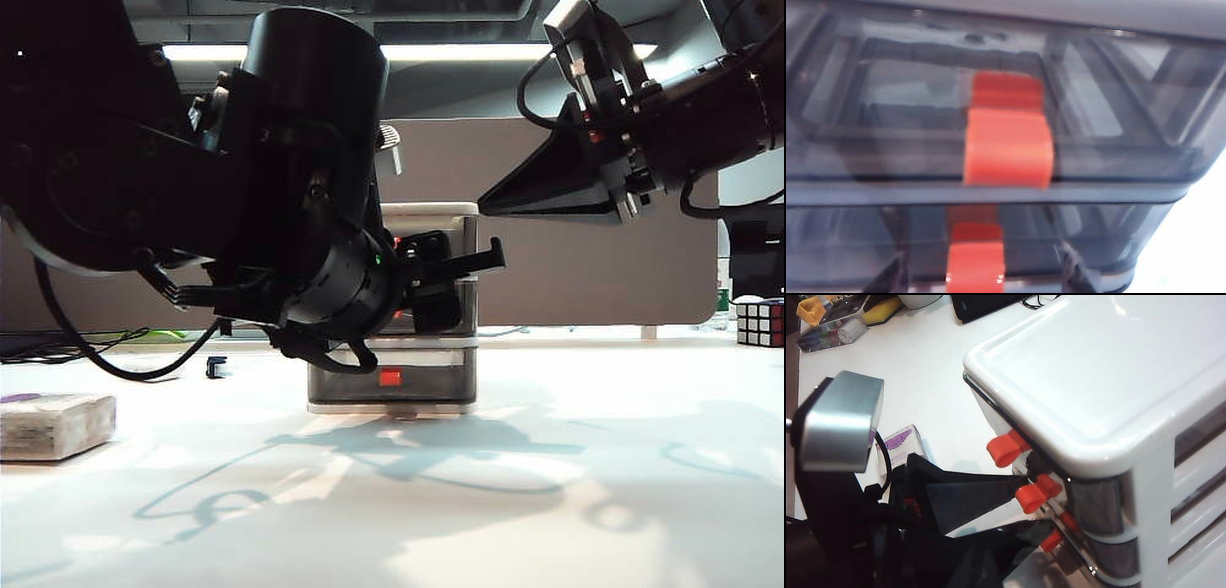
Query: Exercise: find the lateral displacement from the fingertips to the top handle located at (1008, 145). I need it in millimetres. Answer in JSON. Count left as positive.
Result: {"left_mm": -6}
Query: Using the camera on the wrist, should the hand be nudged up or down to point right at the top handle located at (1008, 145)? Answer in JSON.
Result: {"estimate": "up"}
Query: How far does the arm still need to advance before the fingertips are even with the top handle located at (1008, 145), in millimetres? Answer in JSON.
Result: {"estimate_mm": 15}
